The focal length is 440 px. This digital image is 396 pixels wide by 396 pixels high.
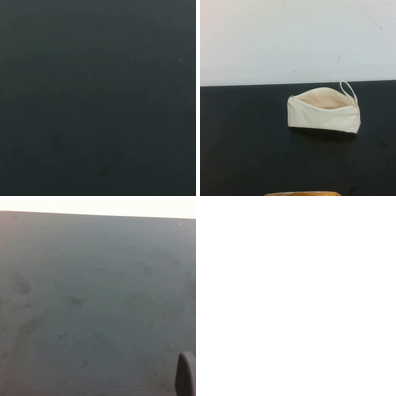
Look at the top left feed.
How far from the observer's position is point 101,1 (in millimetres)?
513

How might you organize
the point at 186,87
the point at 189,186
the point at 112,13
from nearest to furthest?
the point at 189,186 → the point at 186,87 → the point at 112,13

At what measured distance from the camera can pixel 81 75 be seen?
1.326 feet

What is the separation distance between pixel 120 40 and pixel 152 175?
17.6cm

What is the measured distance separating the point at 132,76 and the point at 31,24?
13.6cm

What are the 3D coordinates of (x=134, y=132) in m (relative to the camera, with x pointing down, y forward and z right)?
(0.028, 0.349, 0.029)

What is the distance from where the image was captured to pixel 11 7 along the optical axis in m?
0.50

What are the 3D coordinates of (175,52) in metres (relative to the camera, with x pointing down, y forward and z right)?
(-0.044, 0.436, 0.074)

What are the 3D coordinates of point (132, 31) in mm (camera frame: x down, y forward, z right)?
(-69, 463, 36)

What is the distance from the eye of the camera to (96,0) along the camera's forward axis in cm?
51.4

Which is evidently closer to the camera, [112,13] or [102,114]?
[102,114]

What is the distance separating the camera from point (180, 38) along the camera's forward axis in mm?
454

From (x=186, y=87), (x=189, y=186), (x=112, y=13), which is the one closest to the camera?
(x=189, y=186)

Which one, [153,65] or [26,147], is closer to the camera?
[26,147]

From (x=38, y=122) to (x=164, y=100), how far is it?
10.9 centimetres

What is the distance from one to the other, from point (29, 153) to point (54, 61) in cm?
12.1

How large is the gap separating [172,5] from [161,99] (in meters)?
0.17

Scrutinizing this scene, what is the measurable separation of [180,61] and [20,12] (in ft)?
0.61

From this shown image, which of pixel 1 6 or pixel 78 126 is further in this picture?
pixel 1 6

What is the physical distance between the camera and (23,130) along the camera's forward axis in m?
0.35

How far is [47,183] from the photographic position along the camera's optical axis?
12.10 inches

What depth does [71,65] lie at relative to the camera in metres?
0.42

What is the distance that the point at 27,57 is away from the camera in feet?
1.39
